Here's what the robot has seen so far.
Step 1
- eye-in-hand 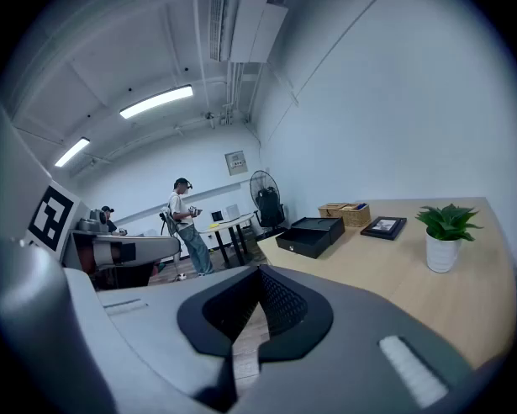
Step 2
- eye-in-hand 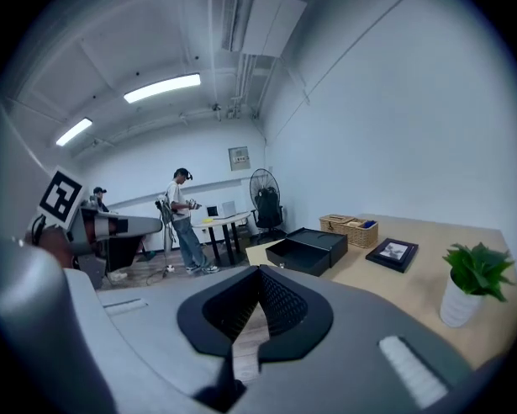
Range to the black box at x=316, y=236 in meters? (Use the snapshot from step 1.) 0.56
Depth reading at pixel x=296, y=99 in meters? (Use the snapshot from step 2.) 1.36
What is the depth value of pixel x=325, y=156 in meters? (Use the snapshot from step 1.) 1.24
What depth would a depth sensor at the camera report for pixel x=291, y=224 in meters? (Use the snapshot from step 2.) 2.41
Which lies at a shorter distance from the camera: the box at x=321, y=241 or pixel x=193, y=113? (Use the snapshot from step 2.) box at x=321, y=241
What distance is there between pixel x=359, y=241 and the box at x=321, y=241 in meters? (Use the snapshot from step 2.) 0.19
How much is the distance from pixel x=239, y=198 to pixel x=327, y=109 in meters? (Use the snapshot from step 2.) 2.38
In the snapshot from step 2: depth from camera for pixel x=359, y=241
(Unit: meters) 0.46
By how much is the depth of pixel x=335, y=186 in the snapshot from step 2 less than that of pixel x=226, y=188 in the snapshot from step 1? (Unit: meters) 1.76
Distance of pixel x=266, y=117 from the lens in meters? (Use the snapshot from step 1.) 2.15
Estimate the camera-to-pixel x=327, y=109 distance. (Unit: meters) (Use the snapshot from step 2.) 0.99
